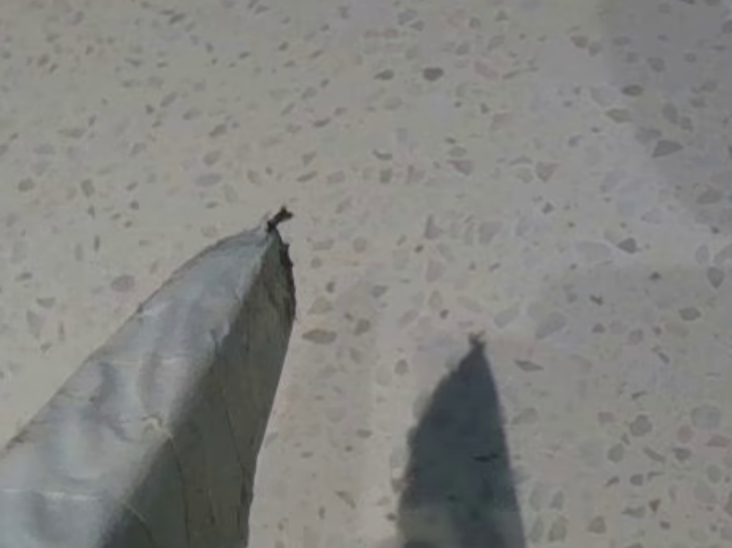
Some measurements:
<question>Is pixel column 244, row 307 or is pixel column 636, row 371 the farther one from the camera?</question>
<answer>Pixel column 636, row 371</answer>
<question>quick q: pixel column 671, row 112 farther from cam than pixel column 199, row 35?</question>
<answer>Nope</answer>
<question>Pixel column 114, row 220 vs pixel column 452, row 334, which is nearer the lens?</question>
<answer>Pixel column 452, row 334</answer>
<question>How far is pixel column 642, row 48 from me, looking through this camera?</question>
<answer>7.4in</answer>
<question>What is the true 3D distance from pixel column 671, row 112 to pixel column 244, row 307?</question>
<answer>3.8in</answer>
